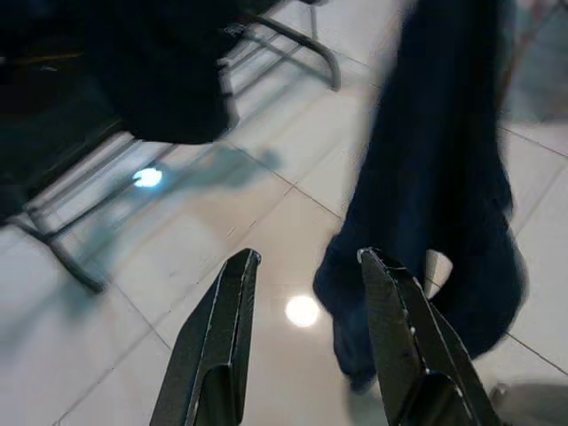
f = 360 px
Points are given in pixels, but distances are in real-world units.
Give me the direct distance from the spot at pixel [543, 187] to the spot at pixel [294, 327].
About 31.1 in.
The spot at pixel [233, 354] from the spot at pixel [373, 328], distance?
About 1.7 in.
How far apart are the spot at pixel [7, 404] and the spot at pixel [239, 302] in real space, point to point?
About 43.6 in.
Is the spot at pixel [233, 354] more distant from the camera than 1.7 in?
Yes.
